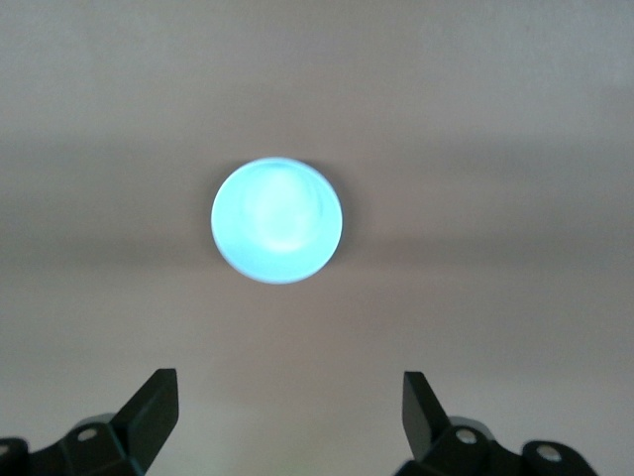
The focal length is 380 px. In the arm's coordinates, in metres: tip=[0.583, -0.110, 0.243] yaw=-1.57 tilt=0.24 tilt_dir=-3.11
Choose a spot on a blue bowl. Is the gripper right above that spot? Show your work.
Blue bowl: pixel (277, 220)
Spot straight below the gripper: (304, 213)
Error right in the image ≈ -0.027 m
Error up in the image ≈ -0.007 m
Image right, in the arm's axes = (cos(yaw), sin(yaw)) = (cos(-1.57), sin(-1.57)) = (0.001, -1.000)
Image up, in the arm's axes = (-sin(yaw), cos(yaw)) = (1.000, 0.001)
Move = error right * image right + error up * image up = -0.027 * (0.001, -1.000) + (-0.007) * (1.000, 0.001) = (-0.007, 0.027) m
New position = tip + move = (0.583, -0.110) + (-0.007, 0.027) = (0.576, -0.083) m
Length of the move = sqrt((-0.007)^2 + 0.027^2) = 0.028 m
Lined up (within 0.02 m)? 0.028 >= 0.02, so no
